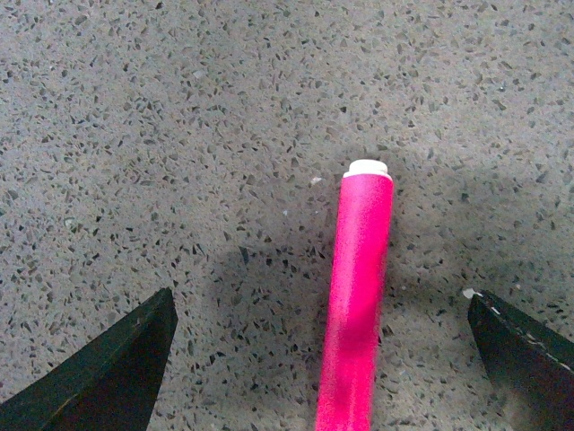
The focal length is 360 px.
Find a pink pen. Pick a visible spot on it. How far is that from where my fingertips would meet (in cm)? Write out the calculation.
Where the fingertips would meet: at (315, 300), depth: about 10.0 cm
Pink pen: at (365, 199), depth: about 10.0 cm
Forward = object depth - fingertip depth = 10.0 - 10.0 = 0.0 cm
Right of the fingertips: about 1.4 cm
Down from the fingertips: about -2.8 cm
Straight-line distance = sqrt(forward^2 + right^2 + down^2) = sqrt(0.0^2 + 1.4^2 + (-2.8)^2) = 3.1 cm
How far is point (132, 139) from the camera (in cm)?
12.3
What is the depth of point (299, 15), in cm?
12.5
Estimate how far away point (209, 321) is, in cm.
11.1
